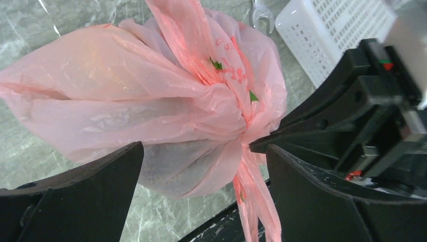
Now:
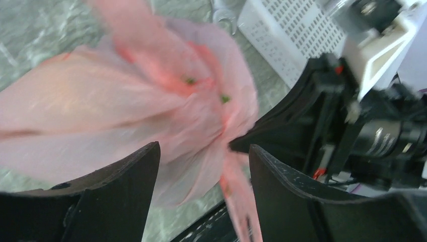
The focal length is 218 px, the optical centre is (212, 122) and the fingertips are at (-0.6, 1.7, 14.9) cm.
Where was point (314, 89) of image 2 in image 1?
[365, 101]
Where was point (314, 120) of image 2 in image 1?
[357, 128]
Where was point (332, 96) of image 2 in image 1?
[387, 108]
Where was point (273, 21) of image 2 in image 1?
[319, 21]
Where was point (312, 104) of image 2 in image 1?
[360, 116]
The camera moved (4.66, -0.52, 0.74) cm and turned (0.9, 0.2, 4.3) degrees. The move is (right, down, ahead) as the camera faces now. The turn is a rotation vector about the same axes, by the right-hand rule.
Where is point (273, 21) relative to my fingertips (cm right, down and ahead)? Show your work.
Same point in image 1: (319, 21)
Lens distortion: small
Without the rotation = (319, 21) rotated by (-0.9, -0.2, -4.3) degrees = (310, 18)
Parallax in x = 310 − 273 = 37 px
Pixels from centre = 310 − 212 = 98 px
Depth = (focal length × move right − pixels from centre × move ahead) ÷ parallax = (218 × 4.66 − 98 × 0.74) ÷ 37 = (1015.88 − 72.52) ÷ 37 = 943.36 ÷ 37 = 25.5 cm
Right of the camera = (x − centre x) × depth ÷ focal length = (273 − 212) × 25.5 ÷ 218 = 7.1 cm
Down from the camera = (y − centre y) × depth ÷ focal length = (21 − 122) × 25.5 ÷ 218 = -11.8 cm
Offset = (right, down, depth) − fingertips = (7.1, -11.8, 25.5) − (-0.6, 1.7, 14.9) = (7.7, -13.5, 10.6) cm
Between the fingers? no
